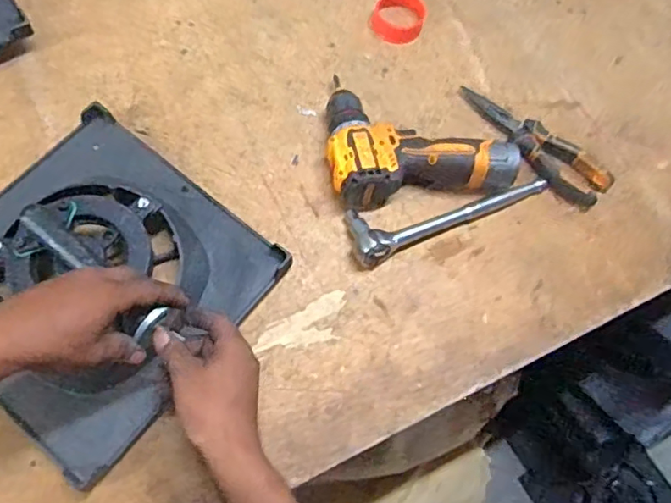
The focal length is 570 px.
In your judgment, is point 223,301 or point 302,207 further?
point 302,207

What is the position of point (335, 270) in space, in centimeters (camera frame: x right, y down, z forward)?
(-0.1, 2.1, 62.5)

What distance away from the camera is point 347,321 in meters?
0.604

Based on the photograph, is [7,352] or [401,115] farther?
[401,115]

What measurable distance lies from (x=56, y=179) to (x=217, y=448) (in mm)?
367

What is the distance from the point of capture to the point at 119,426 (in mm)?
526

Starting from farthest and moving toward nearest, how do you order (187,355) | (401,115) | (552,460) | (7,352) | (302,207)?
(552,460) → (401,115) → (302,207) → (187,355) → (7,352)

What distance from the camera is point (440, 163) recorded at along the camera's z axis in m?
0.634

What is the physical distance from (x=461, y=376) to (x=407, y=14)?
18.21 inches

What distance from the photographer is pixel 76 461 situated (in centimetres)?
51.1

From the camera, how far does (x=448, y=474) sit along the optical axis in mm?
1114

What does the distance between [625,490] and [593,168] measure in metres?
0.923

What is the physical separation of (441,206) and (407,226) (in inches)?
1.99

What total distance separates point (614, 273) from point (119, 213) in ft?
1.759

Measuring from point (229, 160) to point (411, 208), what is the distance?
0.718 ft

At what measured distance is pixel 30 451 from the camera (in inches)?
20.61

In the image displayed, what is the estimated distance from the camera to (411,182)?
659 mm

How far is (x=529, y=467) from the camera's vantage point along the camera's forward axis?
133.8cm

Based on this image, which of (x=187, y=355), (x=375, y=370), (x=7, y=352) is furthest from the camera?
(x=375, y=370)

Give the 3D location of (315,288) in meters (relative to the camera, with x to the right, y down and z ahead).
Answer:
(-0.022, 0.040, 0.614)

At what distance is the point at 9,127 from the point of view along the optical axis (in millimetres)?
650

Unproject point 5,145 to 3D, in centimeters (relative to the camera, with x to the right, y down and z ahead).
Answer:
(-38.6, -12.5, 64.1)
